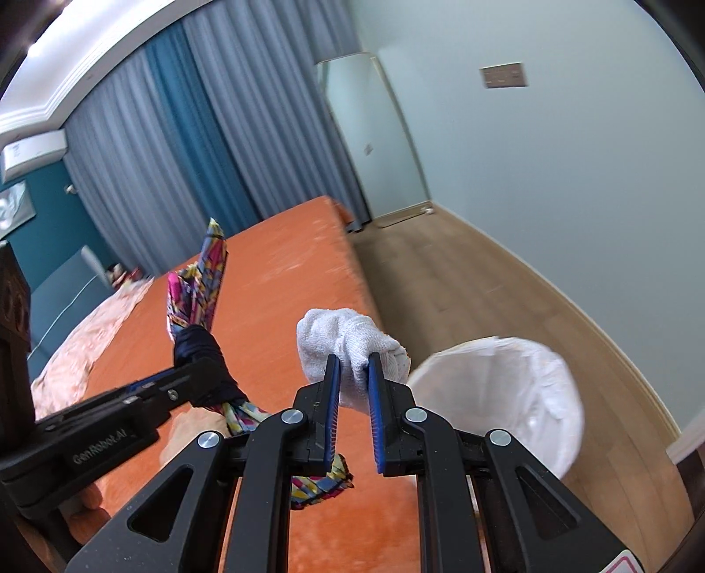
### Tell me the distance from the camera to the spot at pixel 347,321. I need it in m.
0.13 meters

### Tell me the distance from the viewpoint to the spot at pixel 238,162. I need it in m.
1.72 meters

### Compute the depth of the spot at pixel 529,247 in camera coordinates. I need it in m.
1.03 meters

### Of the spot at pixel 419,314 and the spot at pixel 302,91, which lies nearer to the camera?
the spot at pixel 419,314

